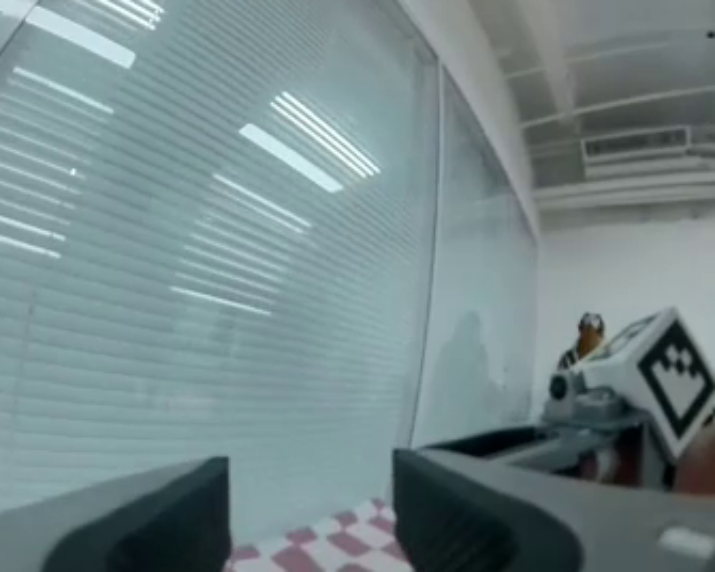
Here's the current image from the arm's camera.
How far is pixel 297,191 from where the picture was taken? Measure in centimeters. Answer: It's 64.4 cm away.
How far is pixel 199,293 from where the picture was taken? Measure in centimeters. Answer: It's 46.3 cm away.
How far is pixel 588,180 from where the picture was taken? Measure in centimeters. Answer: It's 274.7 cm away.
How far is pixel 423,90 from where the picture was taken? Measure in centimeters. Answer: It's 120.6 cm away.
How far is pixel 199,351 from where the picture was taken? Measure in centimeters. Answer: It's 45.8 cm away.
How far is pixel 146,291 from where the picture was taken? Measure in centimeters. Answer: It's 39.6 cm away.
